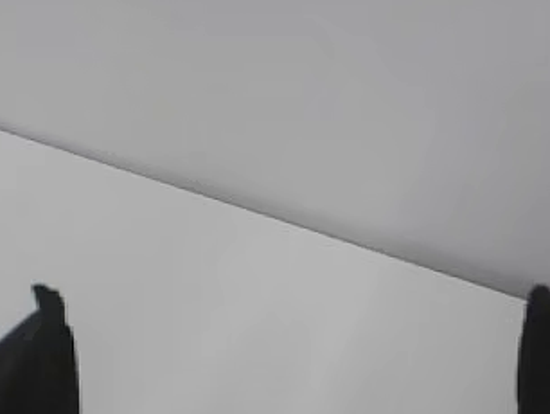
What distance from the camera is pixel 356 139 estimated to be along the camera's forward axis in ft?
1.298

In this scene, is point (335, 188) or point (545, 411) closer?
point (545, 411)

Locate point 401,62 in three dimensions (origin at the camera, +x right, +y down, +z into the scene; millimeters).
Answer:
(51, -59, 353)

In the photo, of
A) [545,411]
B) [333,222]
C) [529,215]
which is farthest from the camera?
[333,222]

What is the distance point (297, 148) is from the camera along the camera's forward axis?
0.416 metres

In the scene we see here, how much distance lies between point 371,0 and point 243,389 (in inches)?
6.90

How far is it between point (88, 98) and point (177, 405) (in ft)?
0.543

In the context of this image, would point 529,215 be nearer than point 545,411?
No

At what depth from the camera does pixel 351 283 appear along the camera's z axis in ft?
1.397

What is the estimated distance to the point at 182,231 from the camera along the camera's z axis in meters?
0.450

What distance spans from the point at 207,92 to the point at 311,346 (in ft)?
0.418

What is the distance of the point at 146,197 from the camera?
1.527ft

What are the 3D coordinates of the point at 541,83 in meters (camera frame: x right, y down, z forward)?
(0.102, -0.047, 0.332)

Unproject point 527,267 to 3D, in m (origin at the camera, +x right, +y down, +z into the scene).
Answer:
(0.118, 0.028, 0.409)

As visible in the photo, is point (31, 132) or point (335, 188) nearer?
point (335, 188)

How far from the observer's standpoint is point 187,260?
1.436 feet

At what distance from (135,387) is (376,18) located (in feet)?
0.622

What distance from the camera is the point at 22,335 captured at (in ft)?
0.354

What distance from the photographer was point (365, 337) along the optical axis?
0.406 meters

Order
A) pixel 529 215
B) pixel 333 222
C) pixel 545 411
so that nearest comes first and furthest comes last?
pixel 545 411, pixel 529 215, pixel 333 222

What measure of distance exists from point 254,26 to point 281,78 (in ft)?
0.091

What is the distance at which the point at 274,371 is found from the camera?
39.6 centimetres

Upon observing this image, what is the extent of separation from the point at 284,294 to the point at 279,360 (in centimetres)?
3.7
